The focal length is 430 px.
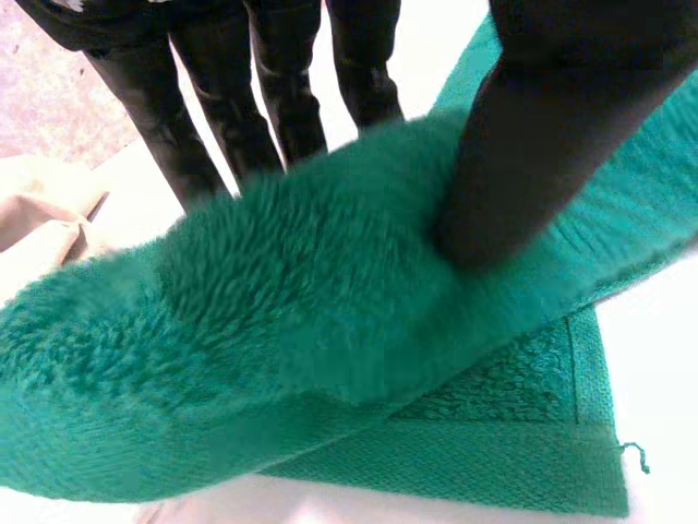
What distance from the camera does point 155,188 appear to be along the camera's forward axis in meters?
0.386

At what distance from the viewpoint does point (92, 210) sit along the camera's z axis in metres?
0.389

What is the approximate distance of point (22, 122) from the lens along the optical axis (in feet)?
1.721

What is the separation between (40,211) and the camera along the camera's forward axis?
0.252 m

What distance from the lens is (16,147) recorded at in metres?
0.533

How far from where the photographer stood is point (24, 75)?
1.648ft
